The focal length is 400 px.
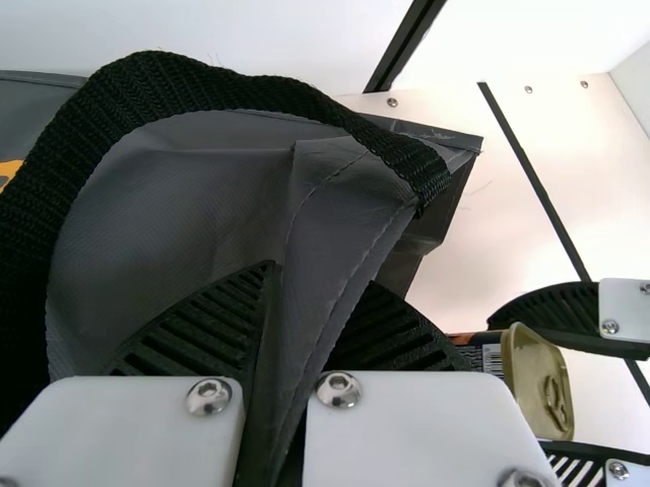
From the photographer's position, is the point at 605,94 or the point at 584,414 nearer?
the point at 584,414

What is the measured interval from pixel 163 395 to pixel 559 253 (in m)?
0.549

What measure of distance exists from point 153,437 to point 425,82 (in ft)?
1.811

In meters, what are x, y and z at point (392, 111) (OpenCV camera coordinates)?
(0.086, -0.162, 0.507)

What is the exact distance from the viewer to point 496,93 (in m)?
0.582

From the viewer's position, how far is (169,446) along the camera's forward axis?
63 mm

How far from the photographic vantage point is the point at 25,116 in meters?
0.314

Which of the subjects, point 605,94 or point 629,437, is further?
point 605,94

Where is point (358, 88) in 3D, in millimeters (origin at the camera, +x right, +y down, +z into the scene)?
(41, -185, 492)

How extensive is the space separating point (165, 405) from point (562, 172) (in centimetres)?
63.1

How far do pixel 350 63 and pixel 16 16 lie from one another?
299 millimetres

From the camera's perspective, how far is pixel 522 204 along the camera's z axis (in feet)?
1.703

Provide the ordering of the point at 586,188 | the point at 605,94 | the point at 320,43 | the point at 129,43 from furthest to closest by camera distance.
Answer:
the point at 605,94 > the point at 586,188 > the point at 320,43 > the point at 129,43

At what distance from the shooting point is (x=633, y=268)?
1.775 feet

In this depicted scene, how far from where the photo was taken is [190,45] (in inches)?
13.61

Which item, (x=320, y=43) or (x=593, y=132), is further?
(x=593, y=132)

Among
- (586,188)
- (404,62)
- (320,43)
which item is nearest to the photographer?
(320,43)

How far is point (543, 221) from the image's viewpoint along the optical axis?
520 millimetres

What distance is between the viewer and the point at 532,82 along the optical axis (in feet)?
2.025

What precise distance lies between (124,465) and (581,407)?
0.515m

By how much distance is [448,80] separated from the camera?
0.549m

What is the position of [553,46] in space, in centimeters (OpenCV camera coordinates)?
(32.3, -27.1, 55.5)

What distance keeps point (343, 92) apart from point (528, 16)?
0.240m
